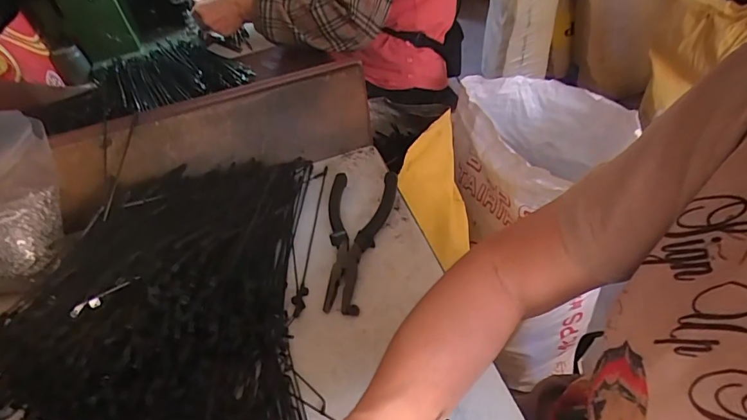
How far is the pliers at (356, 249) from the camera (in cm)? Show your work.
Opposite edges: (344, 172), (327, 313)
Actual size parallel to the image plane ~ 14.7 cm
Size in the image = sqrt((344 - 327)**2 + (313 - 172)**2) = 142 px
Focal length ~ 440 px
Distance = focal length * actual size / size in the image = 440 * 14.7 / 142 = 45.5 cm
